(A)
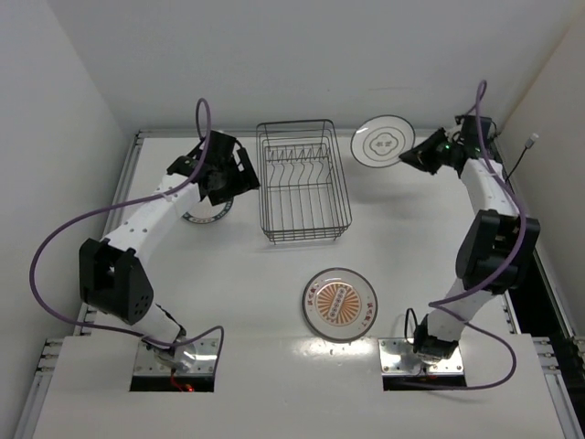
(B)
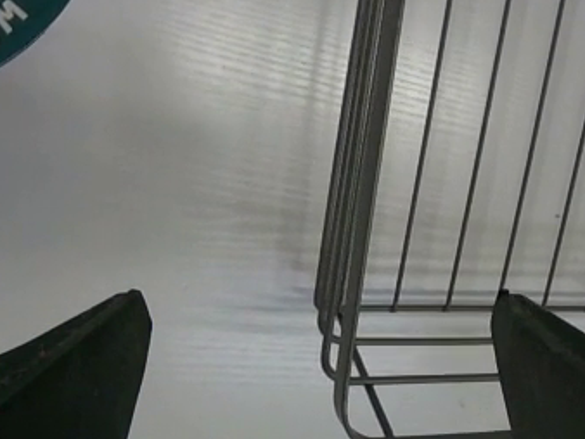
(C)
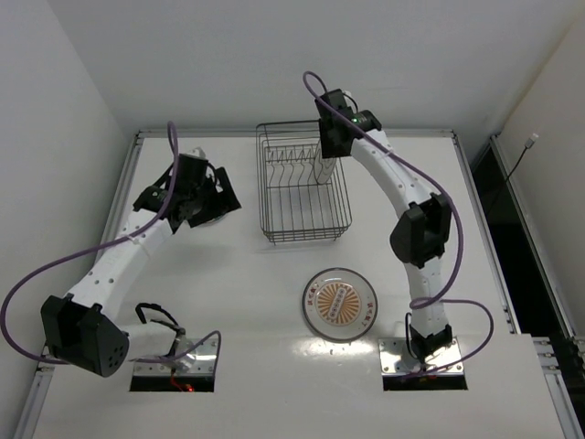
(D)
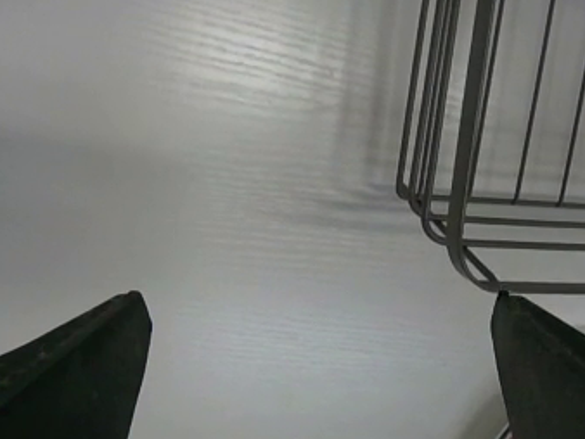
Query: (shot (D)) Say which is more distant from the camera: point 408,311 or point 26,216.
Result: Point 408,311
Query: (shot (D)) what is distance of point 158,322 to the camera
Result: 341 mm
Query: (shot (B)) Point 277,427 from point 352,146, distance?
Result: 156 mm
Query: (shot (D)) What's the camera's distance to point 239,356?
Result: 358 mm
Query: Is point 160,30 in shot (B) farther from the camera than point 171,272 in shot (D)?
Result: Nope
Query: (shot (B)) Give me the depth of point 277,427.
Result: 362 mm
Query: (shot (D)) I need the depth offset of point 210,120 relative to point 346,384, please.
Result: -59 mm
